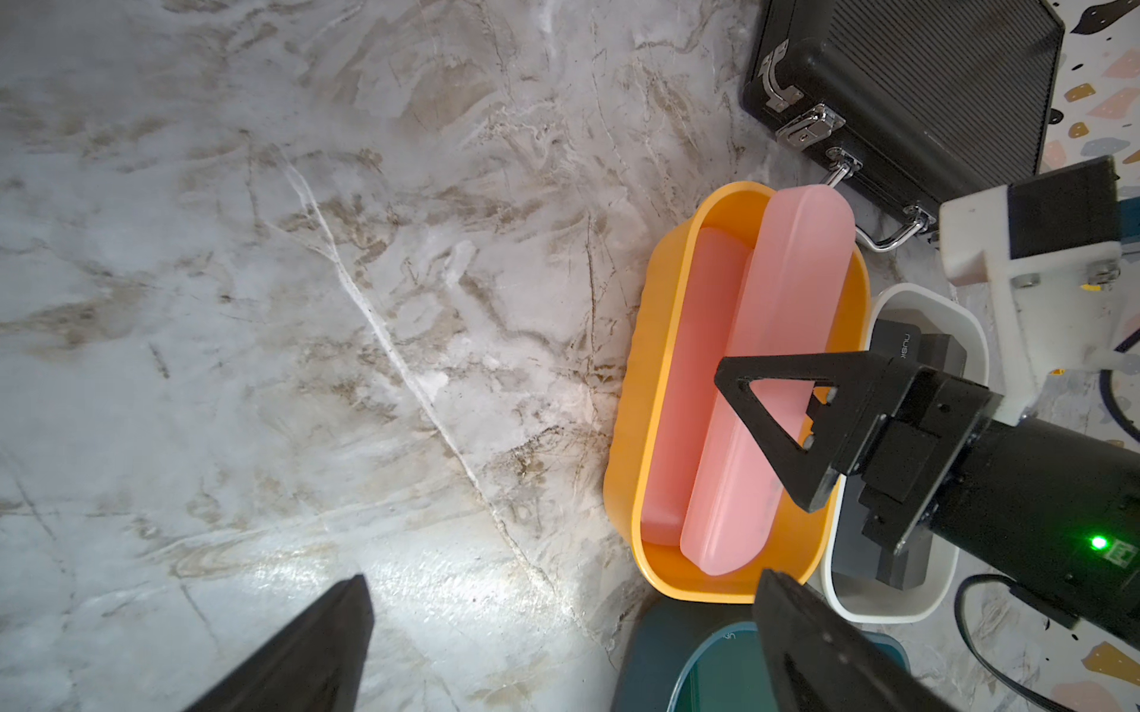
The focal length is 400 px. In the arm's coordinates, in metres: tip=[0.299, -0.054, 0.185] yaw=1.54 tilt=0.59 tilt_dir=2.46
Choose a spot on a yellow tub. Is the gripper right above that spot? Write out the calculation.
Yellow tub: pixel (734, 206)
Going straight down, the gripper lands at: (462, 451)
Error right in the image: about 0.166 m
Error up in the image: about 0.147 m
Image right, in the arm's axes = (cos(yaw), sin(yaw)) = (cos(1.54), sin(1.54)) = (0.031, 1.000)
Image up, in the arm's axes = (-sin(yaw), cos(yaw)) = (-1.000, 0.031)
Move = error right * image right + error up * image up = 0.166 * (0.031, 1.000) + 0.147 * (-1.000, 0.031) = (-0.142, 0.171) m
Target = tip + move = (0.299, -0.054) + (-0.142, 0.171) = (0.157, 0.117) m
Length of the move = sqrt((-0.142)^2 + 0.171^2) = 0.222 m
Lined up (within 0.02 m)? 0.222 >= 0.02, so no
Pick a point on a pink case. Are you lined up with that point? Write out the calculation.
Pink case: pixel (801, 256)
Going straight down, the gripper lands at: (462, 451)
Error right in the image: about 0.166 m
Error up in the image: about 0.106 m
Image right, in the arm's axes = (cos(yaw), sin(yaw)) = (cos(1.54), sin(1.54)) = (0.031, 1.000)
Image up, in the arm's axes = (-sin(yaw), cos(yaw)) = (-1.000, 0.031)
Move = error right * image right + error up * image up = 0.166 * (0.031, 1.000) + 0.106 * (-1.000, 0.031) = (-0.101, 0.169) m
Target = tip + move = (0.299, -0.054) + (-0.101, 0.169) = (0.198, 0.115) m
Length of the move = sqrt((-0.101)^2 + 0.169^2) = 0.197 m
Lined up (within 0.02 m)? 0.197 >= 0.02, so no
